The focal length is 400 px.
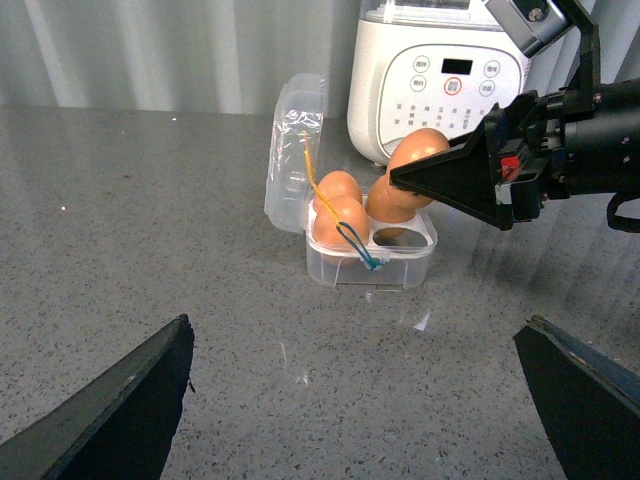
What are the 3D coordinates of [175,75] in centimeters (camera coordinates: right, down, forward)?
(-25.0, -29.6, 68.7)

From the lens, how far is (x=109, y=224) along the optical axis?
1.236 ft

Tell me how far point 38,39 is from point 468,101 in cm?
68.8

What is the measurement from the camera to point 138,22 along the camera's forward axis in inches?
25.26

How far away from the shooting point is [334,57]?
66.8 centimetres

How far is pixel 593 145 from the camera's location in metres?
0.198

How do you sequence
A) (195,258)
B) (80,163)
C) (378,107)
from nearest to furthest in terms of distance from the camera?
(195,258)
(378,107)
(80,163)

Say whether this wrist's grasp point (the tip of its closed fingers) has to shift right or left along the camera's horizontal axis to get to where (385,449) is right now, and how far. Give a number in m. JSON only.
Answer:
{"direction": "right", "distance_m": 0.025}

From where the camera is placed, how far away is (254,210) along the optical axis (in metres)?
0.410

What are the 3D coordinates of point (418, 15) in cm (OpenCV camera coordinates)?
(10.8, -25.2, 43.3)

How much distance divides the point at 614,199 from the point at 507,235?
175 mm

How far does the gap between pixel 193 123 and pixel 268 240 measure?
0.396m

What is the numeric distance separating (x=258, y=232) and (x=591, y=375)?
1.046ft

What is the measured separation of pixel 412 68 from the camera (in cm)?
42.0

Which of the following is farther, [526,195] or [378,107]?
[378,107]

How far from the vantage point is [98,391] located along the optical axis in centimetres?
7.2

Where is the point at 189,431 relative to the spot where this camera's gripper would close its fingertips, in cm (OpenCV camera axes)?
(-7.7, 7.5, 10.5)

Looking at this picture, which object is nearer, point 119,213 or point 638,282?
point 638,282

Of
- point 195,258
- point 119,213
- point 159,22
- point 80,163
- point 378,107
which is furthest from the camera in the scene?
point 159,22

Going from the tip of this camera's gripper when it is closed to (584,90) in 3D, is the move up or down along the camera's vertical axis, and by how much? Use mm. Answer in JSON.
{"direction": "up", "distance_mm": 100}

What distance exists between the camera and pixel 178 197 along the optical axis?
0.431 meters

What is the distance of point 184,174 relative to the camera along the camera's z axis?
484 mm

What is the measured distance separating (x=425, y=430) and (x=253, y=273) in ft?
0.564

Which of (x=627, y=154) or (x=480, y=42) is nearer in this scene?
(x=627, y=154)

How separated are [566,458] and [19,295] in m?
0.339

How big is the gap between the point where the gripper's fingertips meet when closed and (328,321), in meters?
0.179

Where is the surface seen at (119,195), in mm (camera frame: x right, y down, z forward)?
(-217, -55, 430)
